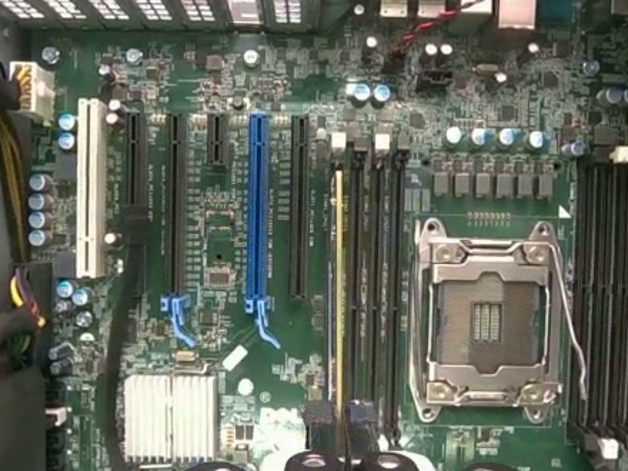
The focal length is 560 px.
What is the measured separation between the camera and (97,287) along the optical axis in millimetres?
281

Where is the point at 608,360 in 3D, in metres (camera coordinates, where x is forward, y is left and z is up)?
(0.284, -0.150, -0.064)

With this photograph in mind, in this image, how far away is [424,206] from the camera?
0.929ft

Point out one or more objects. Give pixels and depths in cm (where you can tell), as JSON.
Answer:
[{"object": "empty silver processor socket", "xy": [488, 317], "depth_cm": 28.1}, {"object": "ram", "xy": [338, 304]}]

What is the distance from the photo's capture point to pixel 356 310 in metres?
0.28

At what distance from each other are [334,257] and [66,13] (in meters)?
0.17

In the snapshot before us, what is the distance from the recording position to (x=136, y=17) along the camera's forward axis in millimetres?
267

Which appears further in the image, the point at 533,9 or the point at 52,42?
the point at 52,42

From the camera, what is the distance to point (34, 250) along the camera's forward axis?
27.8cm

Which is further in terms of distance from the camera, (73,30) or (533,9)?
(73,30)

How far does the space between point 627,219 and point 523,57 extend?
9.6 centimetres

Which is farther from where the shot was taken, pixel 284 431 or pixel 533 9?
pixel 284 431

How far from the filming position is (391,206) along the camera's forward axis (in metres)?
0.28

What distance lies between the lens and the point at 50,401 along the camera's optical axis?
0.914ft

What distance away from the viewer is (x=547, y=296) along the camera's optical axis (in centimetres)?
28.0

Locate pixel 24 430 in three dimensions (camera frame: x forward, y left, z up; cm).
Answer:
(23.9, 12.6, -8.5)

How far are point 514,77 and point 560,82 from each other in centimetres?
2.3

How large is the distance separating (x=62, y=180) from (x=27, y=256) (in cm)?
4.1
